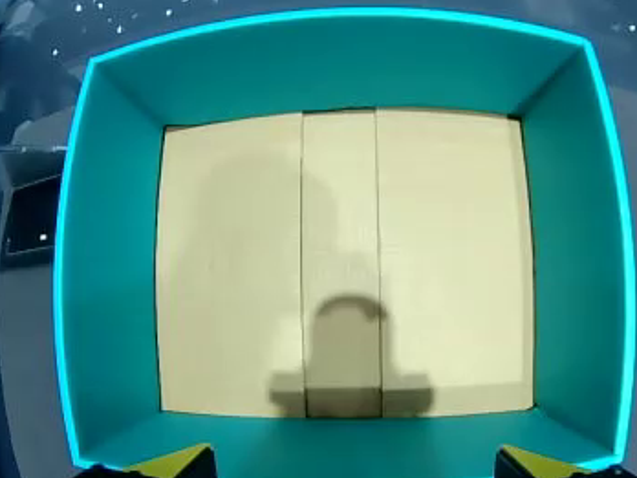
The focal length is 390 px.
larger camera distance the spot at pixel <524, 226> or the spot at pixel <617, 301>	The spot at pixel <524, 226>.
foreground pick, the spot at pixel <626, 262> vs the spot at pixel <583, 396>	The spot at pixel <626, 262>.
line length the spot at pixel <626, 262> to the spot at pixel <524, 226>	143 millimetres.
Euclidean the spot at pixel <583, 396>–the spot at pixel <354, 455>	172 millimetres.
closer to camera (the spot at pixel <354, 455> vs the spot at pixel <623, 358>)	The spot at pixel <623, 358>.
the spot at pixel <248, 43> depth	253 millimetres.
